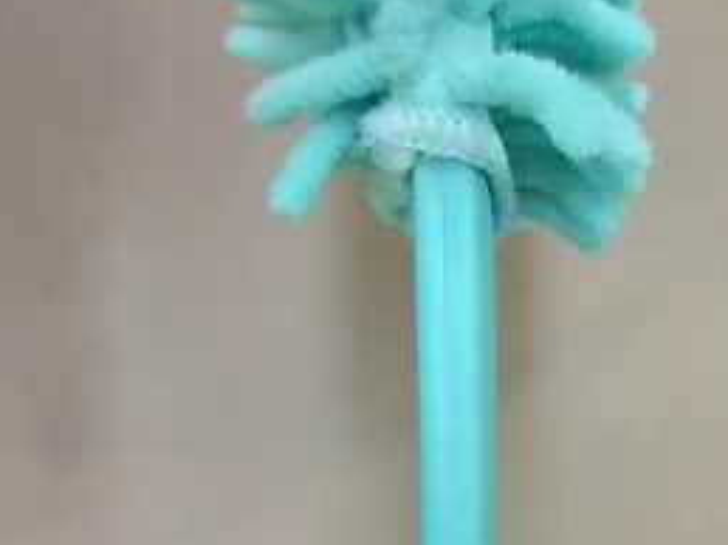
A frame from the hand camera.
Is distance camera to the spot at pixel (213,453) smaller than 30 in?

yes

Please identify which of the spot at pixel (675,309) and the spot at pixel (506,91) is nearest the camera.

The spot at pixel (506,91).

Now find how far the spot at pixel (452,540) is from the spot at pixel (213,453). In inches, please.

11.3 in or so.

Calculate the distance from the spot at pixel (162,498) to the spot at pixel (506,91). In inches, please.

I get 11.6 in.

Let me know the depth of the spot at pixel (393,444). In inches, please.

Maybe 15.8 in.

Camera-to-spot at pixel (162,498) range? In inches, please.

About 15.7 in.

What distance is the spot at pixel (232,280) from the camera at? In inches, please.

It's roughly 16.5 in from the lens.

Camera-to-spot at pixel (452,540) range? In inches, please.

5.0 in, roughly.

